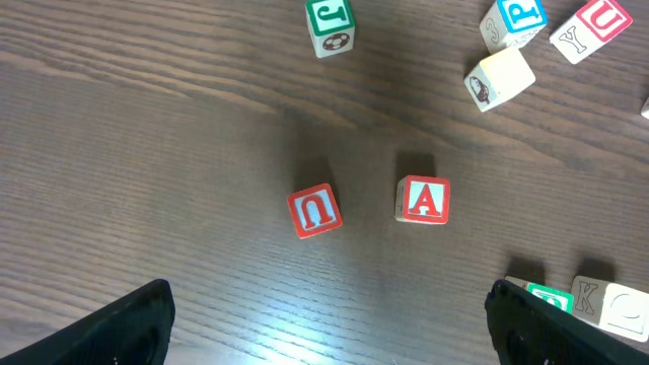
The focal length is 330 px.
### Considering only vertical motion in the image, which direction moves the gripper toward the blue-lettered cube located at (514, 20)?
Up

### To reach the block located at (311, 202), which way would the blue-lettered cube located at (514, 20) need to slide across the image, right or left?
Left

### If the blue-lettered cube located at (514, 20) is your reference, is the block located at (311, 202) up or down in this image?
Down

